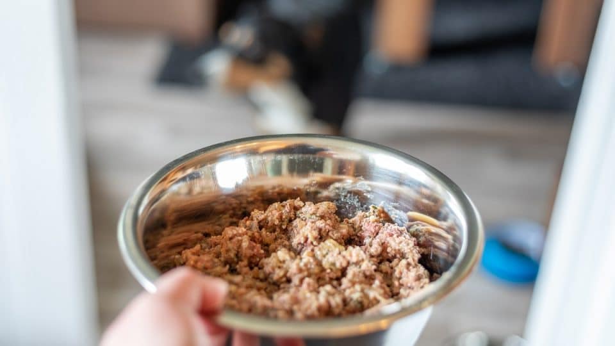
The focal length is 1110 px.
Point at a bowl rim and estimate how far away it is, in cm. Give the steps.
Pixel: (330, 323)
Opposite edges: (120, 241), (473, 267)
Size in pixels = sqrt((473 - 120)^2 + (267 - 241)^2) = 354 px
True size: about 20.0 cm
Distance = focal length * true size / size in pixels = 1110 * 20.0 / 354 = 62.7 cm
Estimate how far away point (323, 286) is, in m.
0.663
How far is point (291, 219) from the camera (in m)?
0.722
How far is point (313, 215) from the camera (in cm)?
71.4
